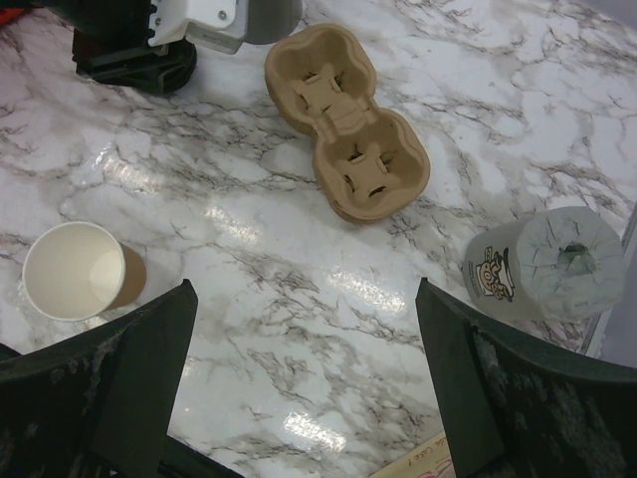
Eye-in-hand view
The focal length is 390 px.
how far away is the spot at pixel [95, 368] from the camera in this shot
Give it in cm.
8.4 centimeters
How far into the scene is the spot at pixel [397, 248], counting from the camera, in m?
0.451 meters
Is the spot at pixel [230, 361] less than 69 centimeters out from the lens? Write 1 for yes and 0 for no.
1
